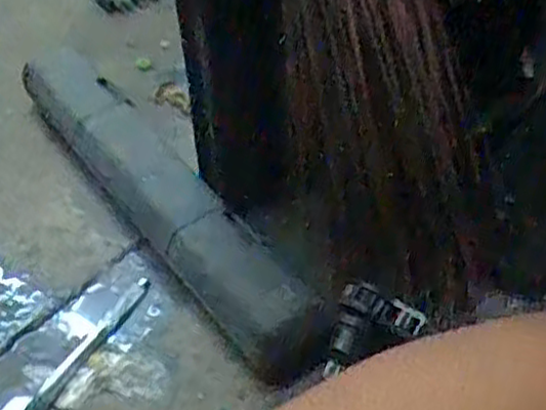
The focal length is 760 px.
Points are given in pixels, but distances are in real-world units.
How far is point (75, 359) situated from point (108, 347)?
29 mm

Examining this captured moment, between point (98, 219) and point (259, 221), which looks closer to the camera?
point (259, 221)

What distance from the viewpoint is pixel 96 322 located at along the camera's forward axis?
689mm

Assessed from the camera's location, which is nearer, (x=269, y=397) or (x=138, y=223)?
(x=269, y=397)

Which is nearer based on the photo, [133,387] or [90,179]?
[133,387]

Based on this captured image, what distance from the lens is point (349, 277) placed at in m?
0.62

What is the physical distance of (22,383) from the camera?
65.5cm

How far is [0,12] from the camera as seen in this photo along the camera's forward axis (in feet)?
3.53

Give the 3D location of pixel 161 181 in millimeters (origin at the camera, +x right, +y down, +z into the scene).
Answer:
(-109, -23, 747)

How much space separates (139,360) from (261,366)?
0.349ft

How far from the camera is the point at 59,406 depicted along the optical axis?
0.64 metres

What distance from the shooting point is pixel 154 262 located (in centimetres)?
71.1

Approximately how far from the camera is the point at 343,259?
649mm

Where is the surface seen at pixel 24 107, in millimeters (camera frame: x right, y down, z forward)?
(-279, -110, 858)

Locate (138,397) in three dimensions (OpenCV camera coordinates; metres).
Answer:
(-0.113, 0.161, 0.641)

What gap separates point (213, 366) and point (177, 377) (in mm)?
32

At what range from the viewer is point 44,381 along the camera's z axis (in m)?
0.65

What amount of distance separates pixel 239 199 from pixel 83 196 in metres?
0.20

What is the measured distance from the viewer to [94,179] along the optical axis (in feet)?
2.59

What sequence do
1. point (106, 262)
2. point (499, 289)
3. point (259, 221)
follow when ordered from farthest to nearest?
point (106, 262)
point (259, 221)
point (499, 289)

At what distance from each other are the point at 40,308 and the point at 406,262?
339mm

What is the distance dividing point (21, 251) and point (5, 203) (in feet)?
0.22

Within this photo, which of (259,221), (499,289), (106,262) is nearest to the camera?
(499,289)
